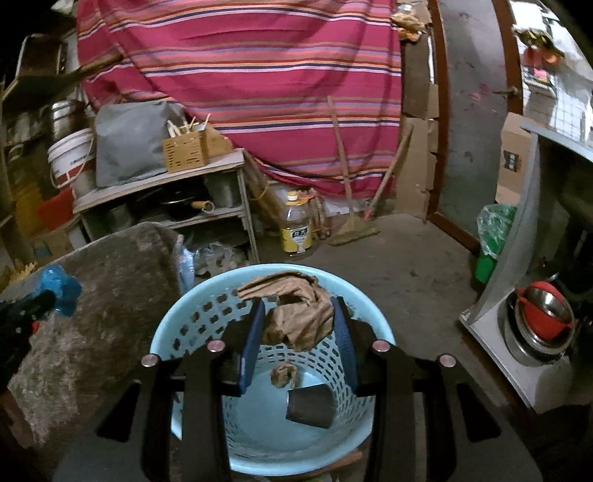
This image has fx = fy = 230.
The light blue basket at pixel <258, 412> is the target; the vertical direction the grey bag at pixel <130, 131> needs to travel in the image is down.
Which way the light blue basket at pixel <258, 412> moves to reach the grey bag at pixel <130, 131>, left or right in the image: left.
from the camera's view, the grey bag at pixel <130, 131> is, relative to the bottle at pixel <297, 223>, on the left.
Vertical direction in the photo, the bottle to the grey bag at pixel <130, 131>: up.
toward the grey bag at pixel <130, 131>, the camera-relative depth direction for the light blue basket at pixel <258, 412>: farther
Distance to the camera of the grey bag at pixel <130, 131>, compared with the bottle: closer.
